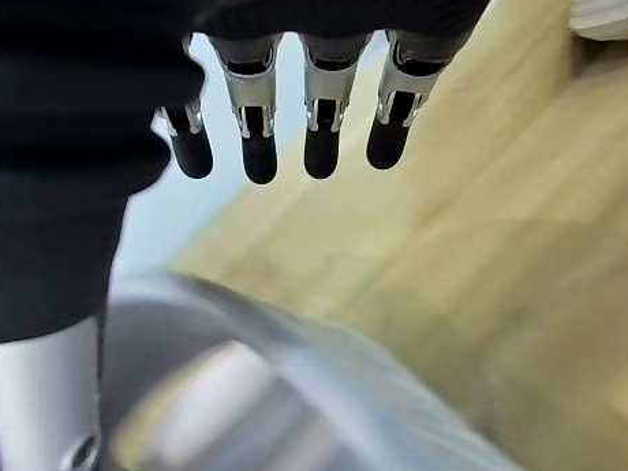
Quick one: depth of the spot at pixel (451, 445)? Report lengths in inches. Just the number.
3.9
Quick one: depth of the spot at pixel (418, 459)? Report lengths in inches. Just the number.
3.5
Quick one: depth of the spot at pixel (430, 400)? Report lengths in inches. Just the number.
6.4
Quick one: depth of the spot at pixel (182, 460)? Report lengths in inches. Just the number.
5.6
Quick one: depth of the spot at pixel (113, 291)? Report lengths in inches. Just the number.
5.2
Quick one: depth of the spot at pixel (219, 302)? Report lengths in inches. Just the number.
4.5
what depth is the spot at pixel (350, 448) at
Report lengths in inches. Just the number.
5.4
